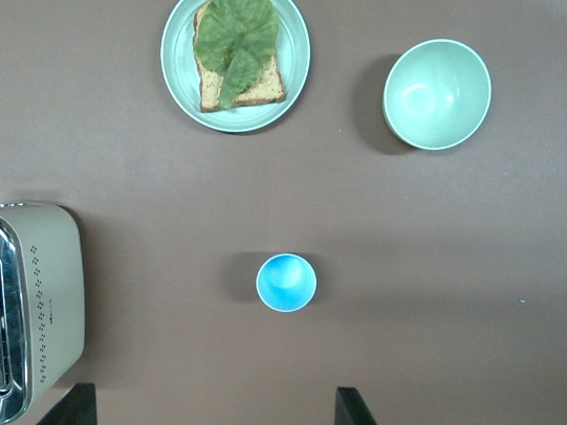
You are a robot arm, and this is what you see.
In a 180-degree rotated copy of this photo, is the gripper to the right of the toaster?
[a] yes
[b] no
[b] no
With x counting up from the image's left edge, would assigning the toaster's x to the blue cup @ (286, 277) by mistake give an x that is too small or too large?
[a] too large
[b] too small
[b] too small
